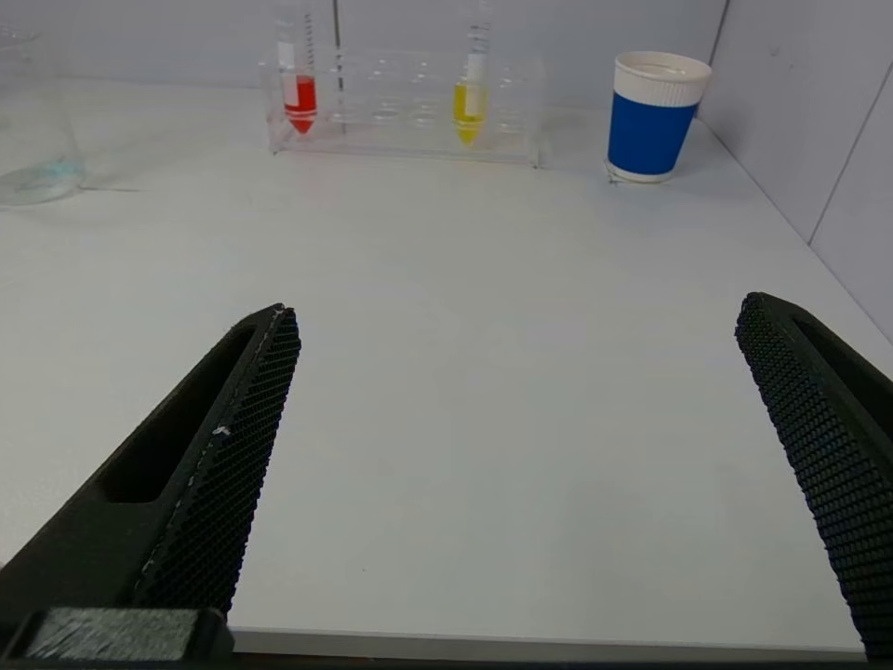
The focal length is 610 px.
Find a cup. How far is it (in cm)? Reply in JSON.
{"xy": [659, 77], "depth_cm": 45.9}
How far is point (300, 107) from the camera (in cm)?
51.5
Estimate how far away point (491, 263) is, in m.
0.403
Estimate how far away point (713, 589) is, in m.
0.228
